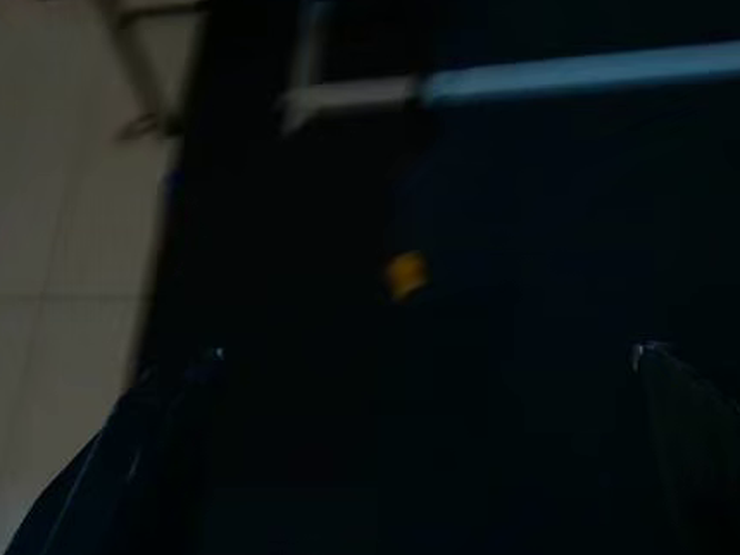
### Tell me how far into the scene the yellow scrap at (404,273) sits, measured from the camera. A rough figure will do.
Approx. 81 cm

